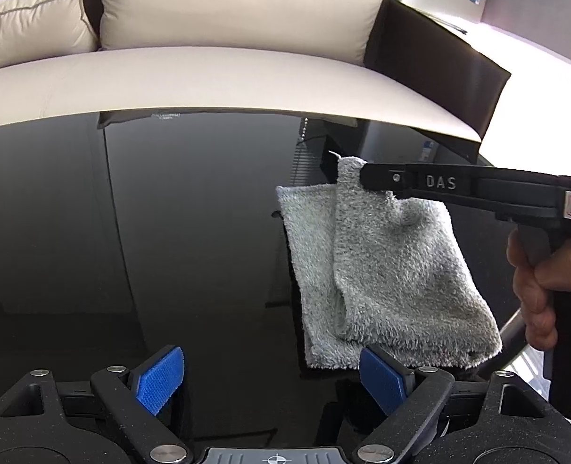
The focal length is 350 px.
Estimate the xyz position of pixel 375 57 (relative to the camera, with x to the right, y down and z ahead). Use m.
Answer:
(0.352, -0.694, 1.242)

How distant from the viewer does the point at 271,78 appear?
75.8cm

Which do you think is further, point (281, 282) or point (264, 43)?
point (264, 43)

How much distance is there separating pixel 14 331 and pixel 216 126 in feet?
1.036

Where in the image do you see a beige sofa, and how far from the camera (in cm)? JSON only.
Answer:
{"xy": [195, 78], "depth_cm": 68.0}

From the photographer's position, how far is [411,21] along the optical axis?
1028 millimetres

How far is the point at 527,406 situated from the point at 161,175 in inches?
12.28

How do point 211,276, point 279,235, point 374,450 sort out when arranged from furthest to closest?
point 279,235
point 211,276
point 374,450

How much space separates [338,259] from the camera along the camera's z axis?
22.9 centimetres

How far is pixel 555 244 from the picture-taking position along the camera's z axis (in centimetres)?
15.1

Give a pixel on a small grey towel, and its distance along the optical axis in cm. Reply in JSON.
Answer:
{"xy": [389, 277], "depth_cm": 21.5}

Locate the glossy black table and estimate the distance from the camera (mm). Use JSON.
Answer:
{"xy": [101, 244], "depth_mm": 228}

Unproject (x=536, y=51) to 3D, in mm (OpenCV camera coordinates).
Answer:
(1033, -780, 1045)

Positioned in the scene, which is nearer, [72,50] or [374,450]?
[374,450]

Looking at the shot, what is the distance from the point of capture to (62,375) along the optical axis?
149 millimetres

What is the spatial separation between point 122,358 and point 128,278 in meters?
0.059

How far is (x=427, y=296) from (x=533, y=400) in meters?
0.144

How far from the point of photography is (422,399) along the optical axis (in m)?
0.077

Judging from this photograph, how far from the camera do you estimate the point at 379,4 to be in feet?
3.461

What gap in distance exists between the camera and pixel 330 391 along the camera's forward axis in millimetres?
171
